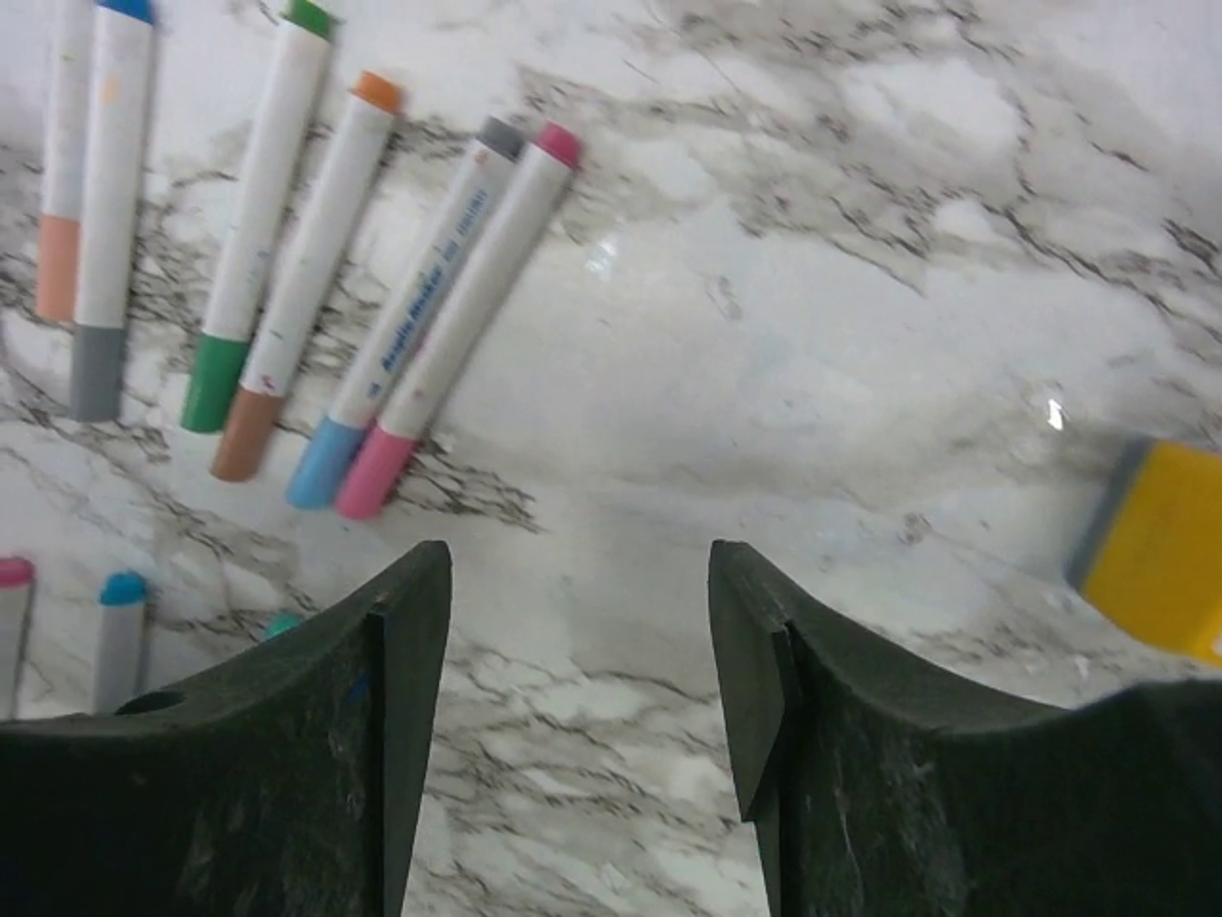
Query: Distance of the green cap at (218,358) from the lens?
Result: 8.5 inches, roughly.
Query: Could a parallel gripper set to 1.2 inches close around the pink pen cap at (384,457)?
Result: yes
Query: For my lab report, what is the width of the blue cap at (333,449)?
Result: Close to 0.5 inches.
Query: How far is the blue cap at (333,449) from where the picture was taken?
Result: Roughly 8.5 inches.
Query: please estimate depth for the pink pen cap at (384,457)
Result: Looks like 8.4 inches.
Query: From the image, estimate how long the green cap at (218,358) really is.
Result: Probably 1.1 inches.
